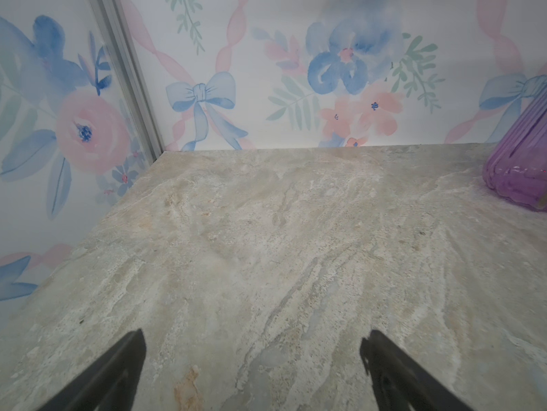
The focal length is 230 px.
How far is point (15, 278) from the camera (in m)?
0.27
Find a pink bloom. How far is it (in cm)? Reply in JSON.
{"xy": [91, 129], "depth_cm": 37.4}
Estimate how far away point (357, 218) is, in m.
0.29
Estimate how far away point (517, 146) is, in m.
0.26
